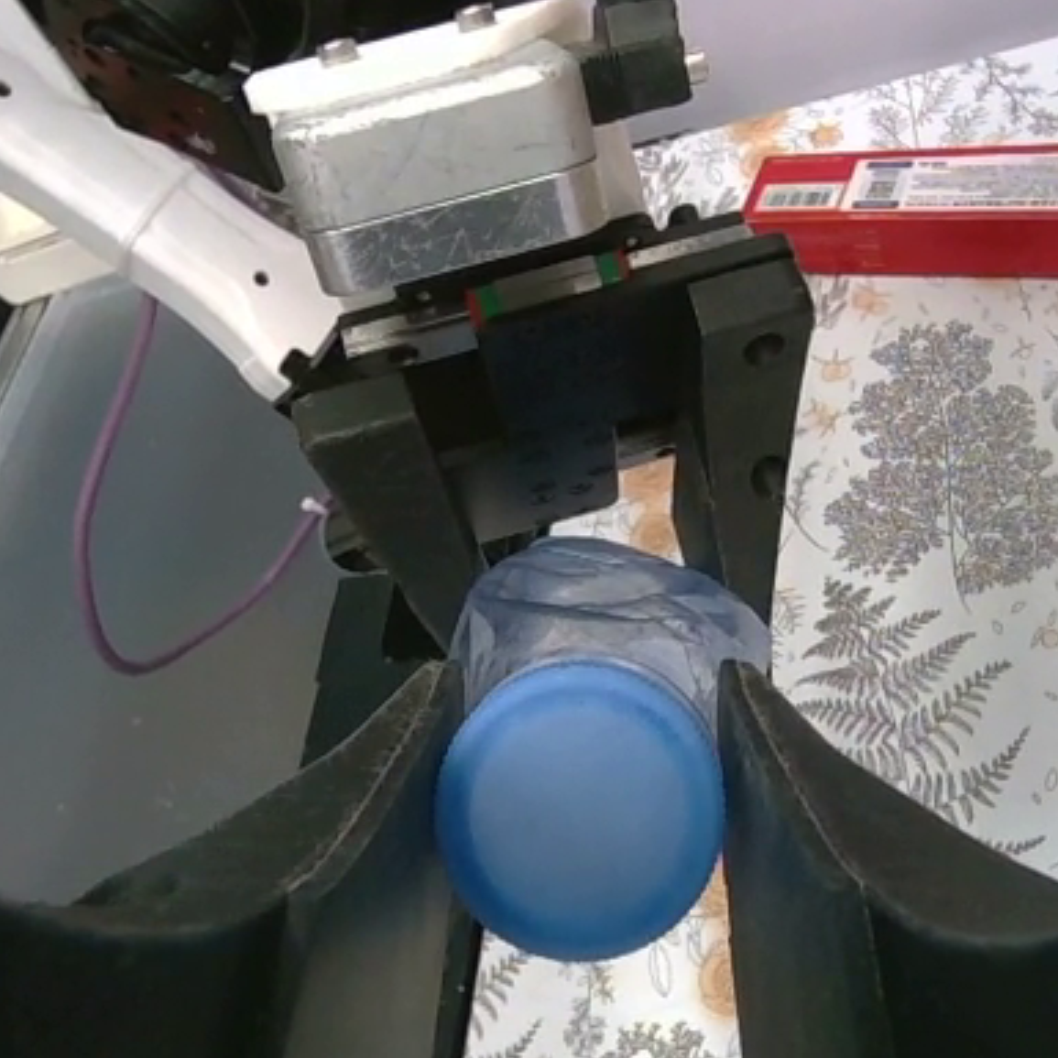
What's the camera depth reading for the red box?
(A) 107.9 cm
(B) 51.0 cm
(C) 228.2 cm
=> B
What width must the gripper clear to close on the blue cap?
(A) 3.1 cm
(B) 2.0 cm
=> A
